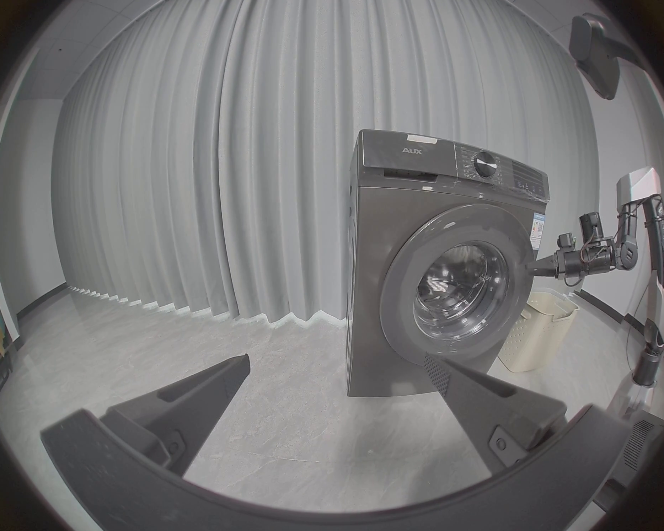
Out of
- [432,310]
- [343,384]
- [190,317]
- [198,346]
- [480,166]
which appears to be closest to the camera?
[480,166]

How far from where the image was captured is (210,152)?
72.9cm

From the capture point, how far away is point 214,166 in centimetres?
74.5

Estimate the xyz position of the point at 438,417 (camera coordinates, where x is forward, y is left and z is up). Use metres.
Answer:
(0.488, -0.384, -0.548)

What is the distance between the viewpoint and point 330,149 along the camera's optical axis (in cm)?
77.3

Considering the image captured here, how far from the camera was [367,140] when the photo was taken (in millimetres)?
327

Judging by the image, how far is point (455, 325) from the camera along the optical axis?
1.695ft

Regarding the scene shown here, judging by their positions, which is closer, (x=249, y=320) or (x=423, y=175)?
(x=423, y=175)

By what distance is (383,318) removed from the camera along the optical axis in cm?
43.9

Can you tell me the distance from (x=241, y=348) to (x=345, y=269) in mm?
672

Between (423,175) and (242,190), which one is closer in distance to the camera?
(423,175)

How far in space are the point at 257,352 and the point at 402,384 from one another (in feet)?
2.190

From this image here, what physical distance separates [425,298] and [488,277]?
0.719 feet

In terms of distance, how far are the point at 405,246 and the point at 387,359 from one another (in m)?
0.352

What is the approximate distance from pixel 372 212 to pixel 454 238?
8.41 inches

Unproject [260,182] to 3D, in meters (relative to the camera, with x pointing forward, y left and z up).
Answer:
(0.809, 0.346, 0.397)

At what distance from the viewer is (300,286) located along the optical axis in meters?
0.996

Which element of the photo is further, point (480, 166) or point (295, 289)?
point (295, 289)

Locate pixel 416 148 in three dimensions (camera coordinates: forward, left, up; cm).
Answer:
(32.4, -17.5, 24.4)

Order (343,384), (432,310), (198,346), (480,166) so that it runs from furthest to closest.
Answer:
(198,346) > (343,384) > (432,310) > (480,166)

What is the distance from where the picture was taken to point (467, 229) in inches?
15.06

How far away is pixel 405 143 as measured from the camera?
0.323 m

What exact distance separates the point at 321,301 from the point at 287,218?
51.7 centimetres
